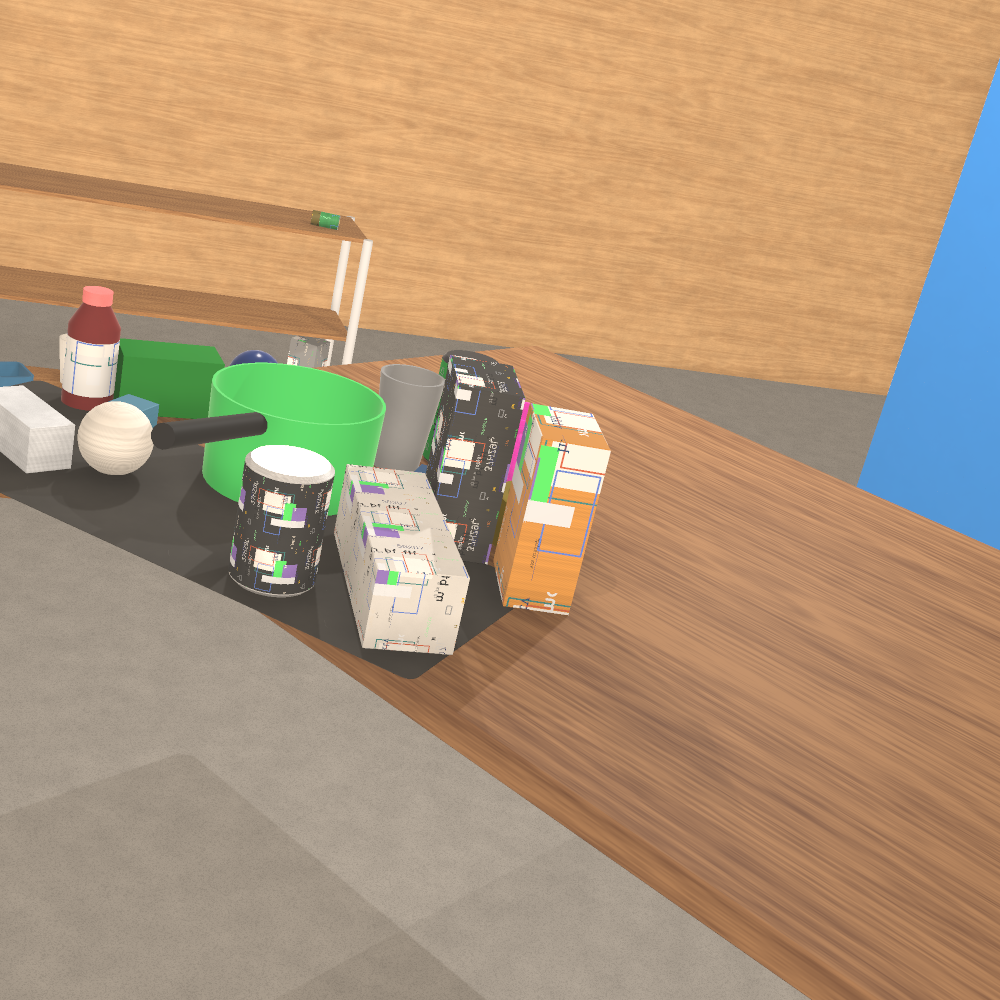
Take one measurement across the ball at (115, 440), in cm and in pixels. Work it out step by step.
Physical size ≈ 6.8 cm
Endpoints: (115, 401), (115, 474)
Size in pixels = 474 − 401 = 73 px
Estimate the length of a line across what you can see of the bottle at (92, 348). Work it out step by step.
Physical size ≈ 5.2 cm
Endpoints: (66, 345), (118, 351)
Size in pixels = √((118 − 66)² + (351 − 345)²) = 52 px
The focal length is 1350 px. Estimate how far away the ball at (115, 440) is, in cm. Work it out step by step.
Depth = focal length × physical size / size in pixels = 1350 × 6.8 / 73 = 125.8 cm
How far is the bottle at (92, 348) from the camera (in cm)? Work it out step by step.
Depth = focal length × physical size / size in pixels = 1350 × 5.2 / 52 = 135.0 cm
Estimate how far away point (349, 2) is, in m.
4.411
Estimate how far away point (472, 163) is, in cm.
474.4
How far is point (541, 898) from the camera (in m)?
2.104
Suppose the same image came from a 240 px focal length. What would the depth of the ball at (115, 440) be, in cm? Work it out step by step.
Depth = focal length × physical size / size in pixels = 240 × 6.8 / 73 = 22.4 cm
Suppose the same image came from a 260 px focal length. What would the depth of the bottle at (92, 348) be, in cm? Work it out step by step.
Depth = focal length × physical size / size in pixels = 260 × 5.2 / 52 = 26.0 cm
